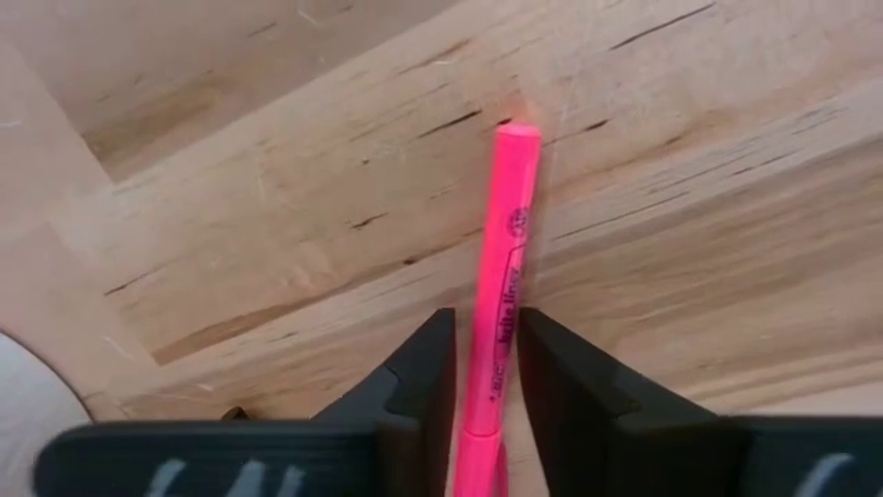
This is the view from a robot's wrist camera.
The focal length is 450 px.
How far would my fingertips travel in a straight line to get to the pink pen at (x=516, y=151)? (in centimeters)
4.2 cm
